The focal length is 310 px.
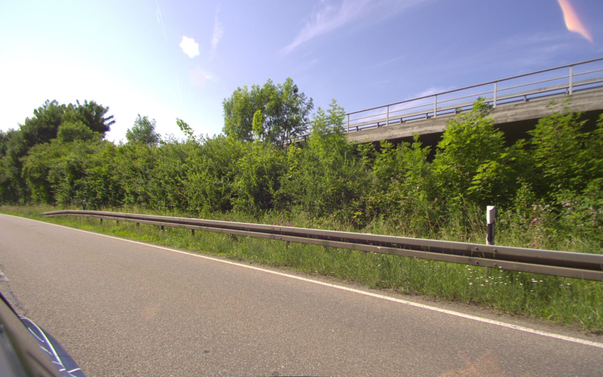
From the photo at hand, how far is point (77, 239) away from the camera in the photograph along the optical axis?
10920 mm

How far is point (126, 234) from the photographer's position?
37.6 feet

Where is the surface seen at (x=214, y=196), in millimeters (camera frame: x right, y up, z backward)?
(-3447, -366, -13171)

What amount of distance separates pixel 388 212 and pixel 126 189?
1508cm

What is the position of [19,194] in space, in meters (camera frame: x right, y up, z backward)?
(-32.58, -0.87, -36.75)

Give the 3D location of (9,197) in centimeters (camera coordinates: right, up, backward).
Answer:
(-3814, -133, -4154)

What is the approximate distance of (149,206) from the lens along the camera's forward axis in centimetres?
1737

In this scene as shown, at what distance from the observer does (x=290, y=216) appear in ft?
33.8

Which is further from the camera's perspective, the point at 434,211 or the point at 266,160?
the point at 266,160

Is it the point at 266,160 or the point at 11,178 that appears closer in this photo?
the point at 266,160

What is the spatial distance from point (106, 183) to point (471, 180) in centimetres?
2023

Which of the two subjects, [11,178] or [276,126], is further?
[11,178]

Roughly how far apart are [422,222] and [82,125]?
38.1m

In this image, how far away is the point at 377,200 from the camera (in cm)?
890

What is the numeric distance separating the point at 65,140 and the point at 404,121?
35.0m

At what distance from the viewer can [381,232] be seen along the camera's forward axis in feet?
25.9

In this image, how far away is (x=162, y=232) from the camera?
11.1 metres

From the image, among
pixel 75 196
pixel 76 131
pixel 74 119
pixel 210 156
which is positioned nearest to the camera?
pixel 210 156

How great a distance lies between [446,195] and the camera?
30.9 feet

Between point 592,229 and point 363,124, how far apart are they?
12792mm

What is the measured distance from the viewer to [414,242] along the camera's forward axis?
24.2ft

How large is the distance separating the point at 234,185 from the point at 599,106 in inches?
507

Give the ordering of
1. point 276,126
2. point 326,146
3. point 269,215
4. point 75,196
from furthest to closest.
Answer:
point 75,196
point 276,126
point 326,146
point 269,215
